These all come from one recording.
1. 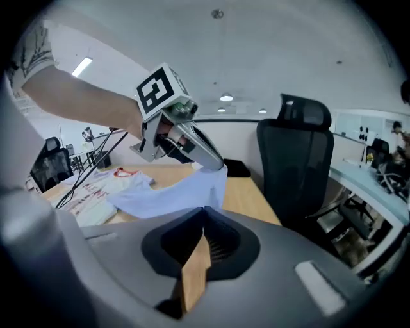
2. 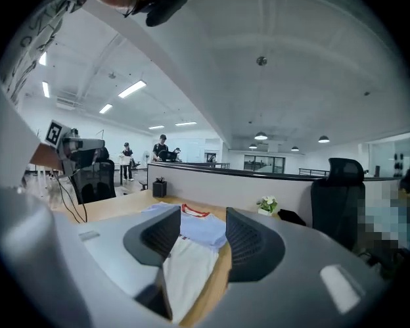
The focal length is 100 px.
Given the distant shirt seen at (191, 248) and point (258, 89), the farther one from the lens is point (258, 89).
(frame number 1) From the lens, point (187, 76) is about 293.8 cm away.
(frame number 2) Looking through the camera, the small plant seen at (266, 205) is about 47.5 cm away.
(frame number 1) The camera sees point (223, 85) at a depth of 393.2 cm.
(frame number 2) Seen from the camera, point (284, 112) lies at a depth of 325.6 cm.
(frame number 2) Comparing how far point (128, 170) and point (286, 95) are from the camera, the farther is point (128, 170).
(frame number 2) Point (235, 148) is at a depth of 632.6 cm.
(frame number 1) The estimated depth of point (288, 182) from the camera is 39.5 cm.
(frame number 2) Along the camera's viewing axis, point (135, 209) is 49.1 cm out.
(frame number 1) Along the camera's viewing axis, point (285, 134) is 39.3 cm out.
